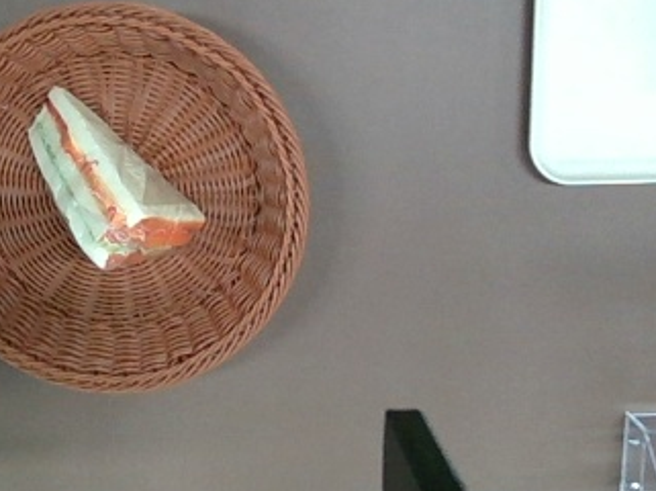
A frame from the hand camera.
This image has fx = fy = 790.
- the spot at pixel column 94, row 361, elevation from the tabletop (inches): 1.6
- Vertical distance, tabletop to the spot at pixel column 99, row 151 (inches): 3.5
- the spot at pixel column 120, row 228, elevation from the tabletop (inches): 5.1
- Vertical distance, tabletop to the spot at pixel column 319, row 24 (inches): 0.0
